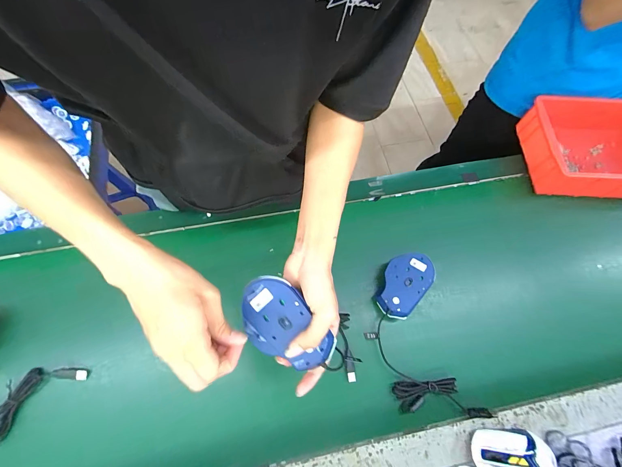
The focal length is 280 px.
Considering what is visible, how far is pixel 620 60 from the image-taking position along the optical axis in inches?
20.38

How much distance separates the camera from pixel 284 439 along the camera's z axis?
49.0 cm

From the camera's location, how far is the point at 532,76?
1.957 feet

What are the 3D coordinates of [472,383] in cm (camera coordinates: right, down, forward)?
(25.5, 23.7, 44.3)

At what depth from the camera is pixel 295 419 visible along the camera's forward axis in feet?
1.666

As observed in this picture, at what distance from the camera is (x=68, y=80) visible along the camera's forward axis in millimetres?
216

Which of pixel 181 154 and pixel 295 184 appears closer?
pixel 181 154

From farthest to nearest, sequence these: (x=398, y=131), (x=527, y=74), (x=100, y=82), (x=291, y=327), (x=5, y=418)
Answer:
(x=398, y=131)
(x=527, y=74)
(x=5, y=418)
(x=291, y=327)
(x=100, y=82)

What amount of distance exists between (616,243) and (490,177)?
0.884 feet

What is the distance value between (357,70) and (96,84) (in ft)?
0.735

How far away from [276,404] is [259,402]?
3.1 cm

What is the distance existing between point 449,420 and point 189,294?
16.72 inches

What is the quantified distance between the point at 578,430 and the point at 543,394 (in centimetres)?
5.9

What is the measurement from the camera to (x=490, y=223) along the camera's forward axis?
68.5cm

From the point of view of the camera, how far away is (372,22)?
0.224 m

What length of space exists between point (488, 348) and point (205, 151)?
0.530 meters

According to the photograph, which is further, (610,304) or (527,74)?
(527,74)

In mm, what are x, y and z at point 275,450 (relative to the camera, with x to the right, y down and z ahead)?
(-62, 373, 481)

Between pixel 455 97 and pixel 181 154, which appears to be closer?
pixel 181 154

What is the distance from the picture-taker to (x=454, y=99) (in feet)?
5.599

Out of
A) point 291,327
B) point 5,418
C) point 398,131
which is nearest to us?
point 291,327

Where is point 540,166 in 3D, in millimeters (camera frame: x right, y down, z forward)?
(468, -137, 571)

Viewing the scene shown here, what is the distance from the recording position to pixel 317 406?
0.514m
